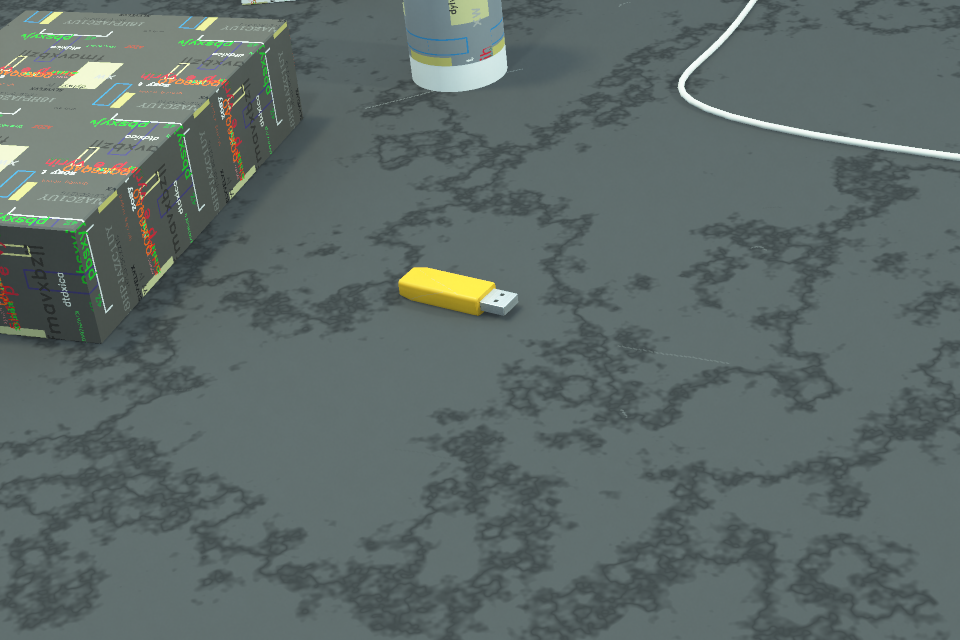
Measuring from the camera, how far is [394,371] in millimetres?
731

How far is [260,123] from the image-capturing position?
89.9 centimetres

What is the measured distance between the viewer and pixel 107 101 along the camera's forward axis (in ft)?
2.790

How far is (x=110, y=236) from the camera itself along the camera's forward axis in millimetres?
770

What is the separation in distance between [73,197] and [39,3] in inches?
16.18

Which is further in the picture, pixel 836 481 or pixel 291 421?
pixel 291 421

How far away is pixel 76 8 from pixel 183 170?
341mm

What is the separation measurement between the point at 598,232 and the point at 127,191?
0.211 metres

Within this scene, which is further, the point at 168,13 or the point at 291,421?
the point at 168,13

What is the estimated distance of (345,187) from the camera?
0.875 m

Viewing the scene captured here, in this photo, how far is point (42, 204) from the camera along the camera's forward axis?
76.4 cm

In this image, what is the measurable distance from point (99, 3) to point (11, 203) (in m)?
0.389

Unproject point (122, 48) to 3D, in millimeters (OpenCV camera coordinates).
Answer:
(-181, -137, 905)

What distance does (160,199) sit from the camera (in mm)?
808

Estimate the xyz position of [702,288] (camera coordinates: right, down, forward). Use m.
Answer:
(0.095, -0.013, 0.762)

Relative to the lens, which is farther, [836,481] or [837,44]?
[837,44]

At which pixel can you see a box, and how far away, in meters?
(124, 153), 0.799 meters

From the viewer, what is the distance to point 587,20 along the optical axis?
102.4cm
